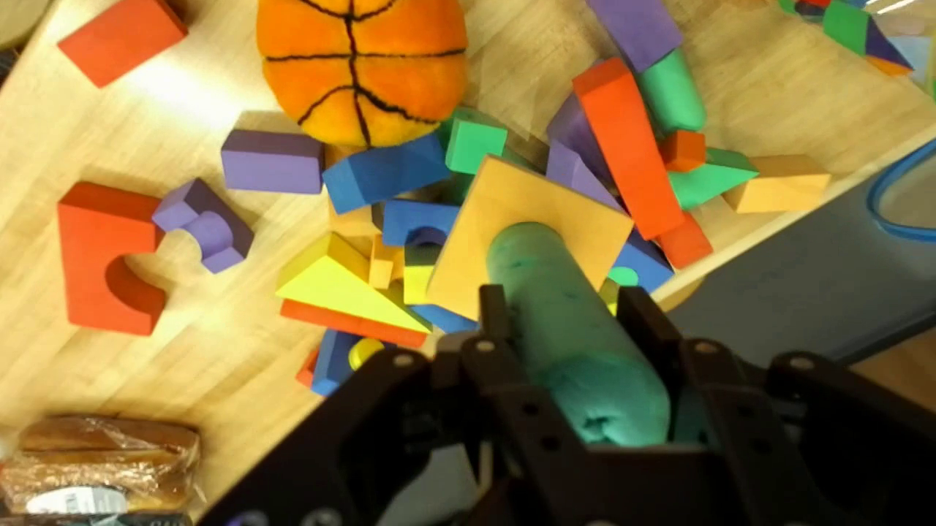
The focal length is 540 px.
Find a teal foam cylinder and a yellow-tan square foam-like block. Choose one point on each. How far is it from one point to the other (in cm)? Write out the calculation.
Teal foam cylinder: pixel (667, 85), depth ≈ 41.2 cm
Yellow-tan square foam-like block: pixel (787, 187), depth ≈ 47.6 cm
Gap in the image plane ≈ 14.8 cm
Depth gap = 47.6 - 41.2 = 6.4 cm
Total distance = sqrt(gap in the image plane^2 + depth gap^2) = sqrt(14.8^2 + 6.4^2) = 16.1 cm
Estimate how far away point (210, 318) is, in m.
0.584
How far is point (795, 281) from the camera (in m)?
1.939
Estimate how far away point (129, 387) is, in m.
0.646
